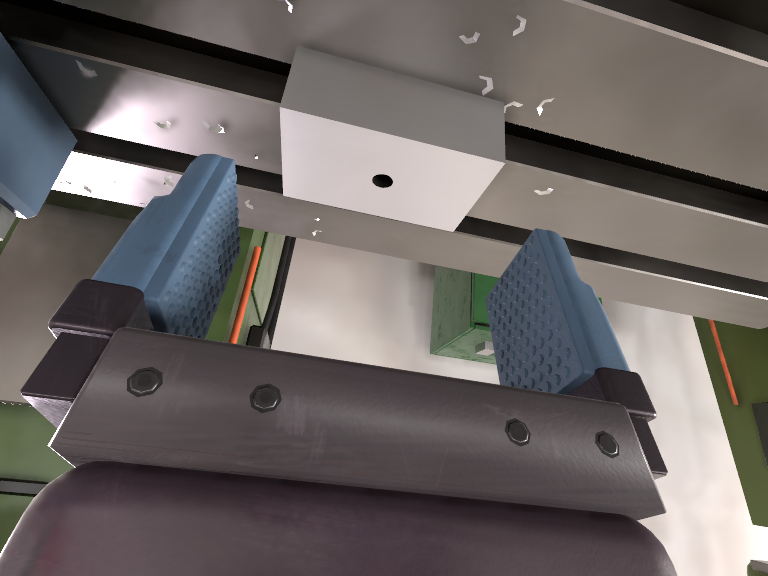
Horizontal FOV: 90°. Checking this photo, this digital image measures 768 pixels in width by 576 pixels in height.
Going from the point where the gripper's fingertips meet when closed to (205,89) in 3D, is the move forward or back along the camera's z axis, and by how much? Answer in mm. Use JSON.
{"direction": "forward", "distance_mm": 30}

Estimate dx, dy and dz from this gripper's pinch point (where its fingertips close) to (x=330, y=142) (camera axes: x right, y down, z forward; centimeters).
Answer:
(-1.8, -3.6, 0.8)

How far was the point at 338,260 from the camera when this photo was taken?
1.765 m

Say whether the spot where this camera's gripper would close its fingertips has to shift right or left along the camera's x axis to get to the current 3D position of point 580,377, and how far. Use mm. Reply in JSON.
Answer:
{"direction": "right", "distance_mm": 48}

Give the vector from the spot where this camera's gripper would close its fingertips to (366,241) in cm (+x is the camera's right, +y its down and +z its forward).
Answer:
(-1.1, -1.5, 13.1)

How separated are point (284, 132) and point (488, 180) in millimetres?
77

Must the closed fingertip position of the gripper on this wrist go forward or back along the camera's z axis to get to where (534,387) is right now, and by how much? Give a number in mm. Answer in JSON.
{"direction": "back", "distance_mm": 22}

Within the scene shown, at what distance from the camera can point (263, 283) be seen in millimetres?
843

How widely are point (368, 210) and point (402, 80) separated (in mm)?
54

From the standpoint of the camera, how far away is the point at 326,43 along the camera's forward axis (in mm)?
136

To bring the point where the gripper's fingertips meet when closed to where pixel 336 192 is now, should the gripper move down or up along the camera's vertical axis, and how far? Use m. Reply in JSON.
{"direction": "up", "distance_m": 0.025}

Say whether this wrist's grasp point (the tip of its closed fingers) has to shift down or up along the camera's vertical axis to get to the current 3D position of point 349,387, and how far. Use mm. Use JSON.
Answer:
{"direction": "down", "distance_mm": 33}

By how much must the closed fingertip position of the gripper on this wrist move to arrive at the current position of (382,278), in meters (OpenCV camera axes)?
(-0.006, -0.027, 1.649)

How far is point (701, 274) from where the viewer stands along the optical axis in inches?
10.70

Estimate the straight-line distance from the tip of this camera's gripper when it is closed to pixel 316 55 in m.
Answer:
0.071

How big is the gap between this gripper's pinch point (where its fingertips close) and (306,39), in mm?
76

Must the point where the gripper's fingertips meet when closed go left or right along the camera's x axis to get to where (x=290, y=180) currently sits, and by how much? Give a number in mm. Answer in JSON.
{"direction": "left", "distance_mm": 38}

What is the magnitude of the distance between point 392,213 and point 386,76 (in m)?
0.055

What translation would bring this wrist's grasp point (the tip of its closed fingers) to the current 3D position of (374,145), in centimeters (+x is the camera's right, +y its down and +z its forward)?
(-0.2, -3.5, 0.7)

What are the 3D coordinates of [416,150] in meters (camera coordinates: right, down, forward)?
(0.012, -0.049, 0.138)
